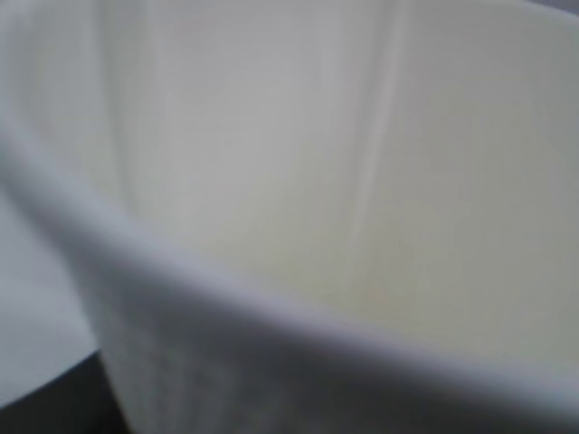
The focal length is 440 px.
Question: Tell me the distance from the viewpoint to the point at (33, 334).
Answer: Approx. 0.219 m.

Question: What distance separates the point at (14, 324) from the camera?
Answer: Approx. 0.221 m.

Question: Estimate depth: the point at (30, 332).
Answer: Approx. 0.219 m.

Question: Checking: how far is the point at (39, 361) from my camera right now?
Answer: Approx. 0.208 m.

